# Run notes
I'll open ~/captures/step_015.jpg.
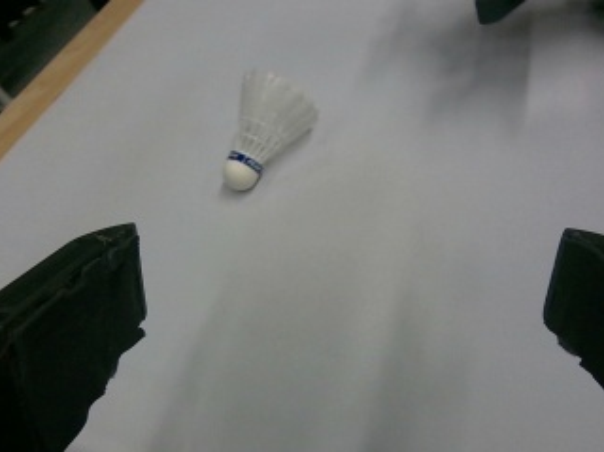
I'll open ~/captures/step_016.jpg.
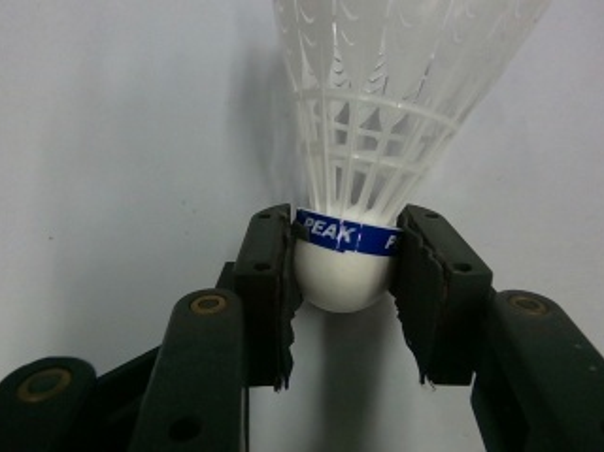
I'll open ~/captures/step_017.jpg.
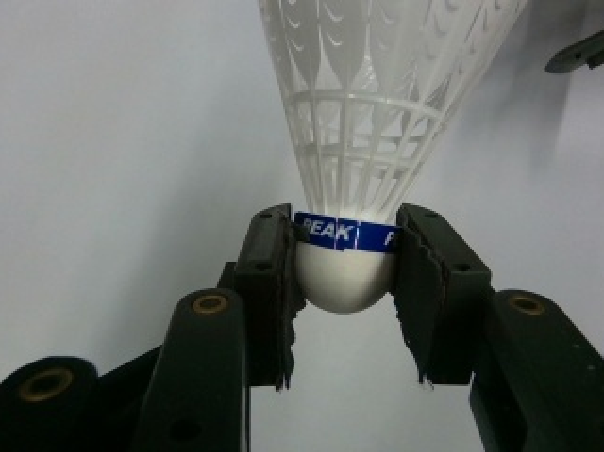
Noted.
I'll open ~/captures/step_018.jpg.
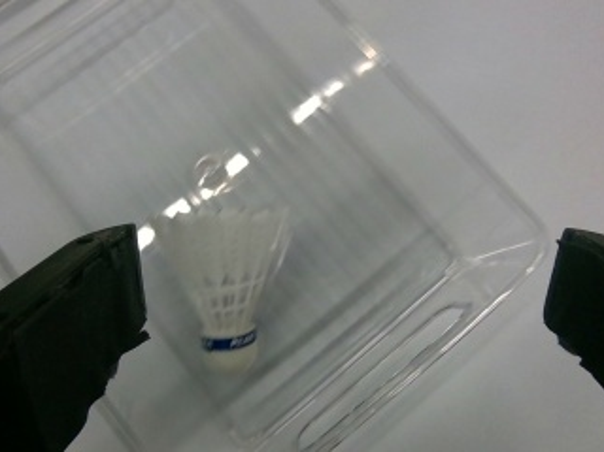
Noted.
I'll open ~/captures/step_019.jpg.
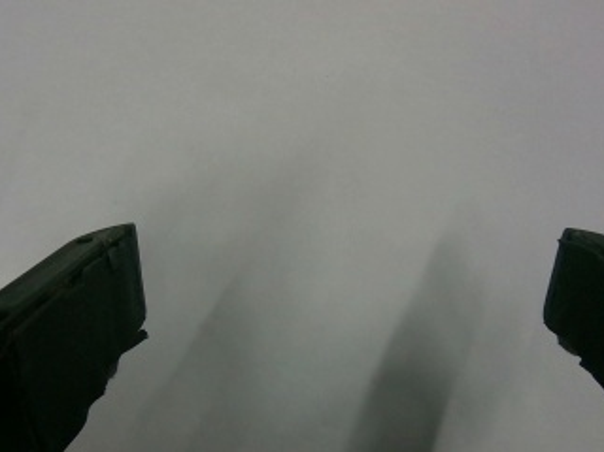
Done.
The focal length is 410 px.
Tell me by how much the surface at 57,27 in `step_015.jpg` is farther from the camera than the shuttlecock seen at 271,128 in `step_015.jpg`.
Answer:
about 1929 mm
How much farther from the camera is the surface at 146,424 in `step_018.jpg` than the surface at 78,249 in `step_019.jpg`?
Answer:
130 mm
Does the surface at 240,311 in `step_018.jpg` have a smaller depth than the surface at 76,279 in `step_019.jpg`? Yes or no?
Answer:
no
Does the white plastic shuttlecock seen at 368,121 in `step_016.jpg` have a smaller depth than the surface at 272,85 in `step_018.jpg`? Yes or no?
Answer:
yes
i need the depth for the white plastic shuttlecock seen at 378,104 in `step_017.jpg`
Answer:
about 69 mm
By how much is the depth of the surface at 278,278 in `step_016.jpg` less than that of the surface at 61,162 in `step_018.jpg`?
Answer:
158 mm
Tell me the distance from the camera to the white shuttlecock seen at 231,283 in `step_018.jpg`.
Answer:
about 192 mm
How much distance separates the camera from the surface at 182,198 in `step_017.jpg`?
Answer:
about 267 mm
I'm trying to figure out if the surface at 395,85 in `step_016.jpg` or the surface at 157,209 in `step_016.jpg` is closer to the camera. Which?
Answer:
the surface at 395,85 in `step_016.jpg`
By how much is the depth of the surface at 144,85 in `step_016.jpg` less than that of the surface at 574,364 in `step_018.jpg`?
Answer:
82 mm
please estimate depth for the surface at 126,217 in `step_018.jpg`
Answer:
about 224 mm
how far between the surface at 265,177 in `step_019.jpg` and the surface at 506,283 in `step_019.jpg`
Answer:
about 89 mm
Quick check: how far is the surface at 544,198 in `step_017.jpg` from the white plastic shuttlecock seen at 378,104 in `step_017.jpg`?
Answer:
about 252 mm
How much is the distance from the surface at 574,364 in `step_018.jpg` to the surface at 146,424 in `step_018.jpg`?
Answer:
about 223 mm
